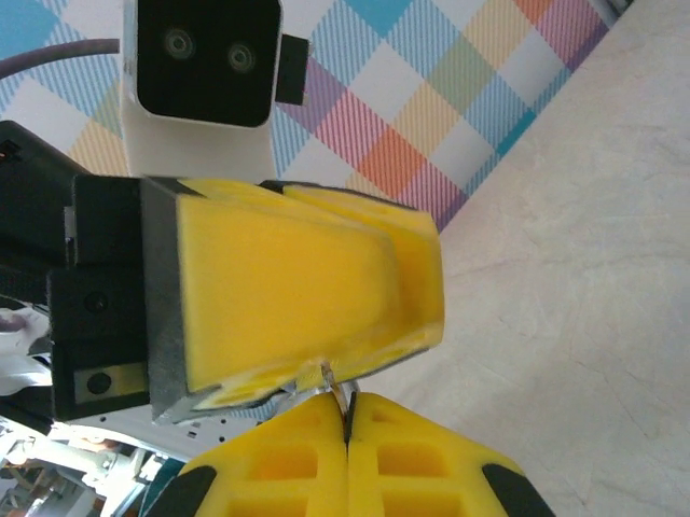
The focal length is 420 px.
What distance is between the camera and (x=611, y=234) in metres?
0.420

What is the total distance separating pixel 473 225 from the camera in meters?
0.620

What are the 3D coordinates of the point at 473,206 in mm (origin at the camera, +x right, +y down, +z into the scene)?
(205, -82, 647)

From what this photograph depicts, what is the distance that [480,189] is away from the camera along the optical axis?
660 mm

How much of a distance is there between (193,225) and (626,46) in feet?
2.317

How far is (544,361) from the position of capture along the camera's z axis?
1.317ft

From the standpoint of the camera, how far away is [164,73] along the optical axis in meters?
0.122

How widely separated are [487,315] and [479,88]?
38.8 centimetres

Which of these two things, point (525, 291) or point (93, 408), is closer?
point (93, 408)

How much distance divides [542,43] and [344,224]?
2.516ft

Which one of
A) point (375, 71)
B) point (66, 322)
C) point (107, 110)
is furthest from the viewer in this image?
point (375, 71)

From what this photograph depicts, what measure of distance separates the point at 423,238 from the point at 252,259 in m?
0.032

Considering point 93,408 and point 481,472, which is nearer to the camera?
point 481,472

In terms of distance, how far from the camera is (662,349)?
32.5cm

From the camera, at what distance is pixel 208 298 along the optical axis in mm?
64

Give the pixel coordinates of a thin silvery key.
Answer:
[332, 380]

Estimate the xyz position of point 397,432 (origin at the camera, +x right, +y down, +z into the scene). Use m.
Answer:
(0.010, 0.030, 0.074)

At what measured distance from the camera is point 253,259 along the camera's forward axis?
0.065 meters
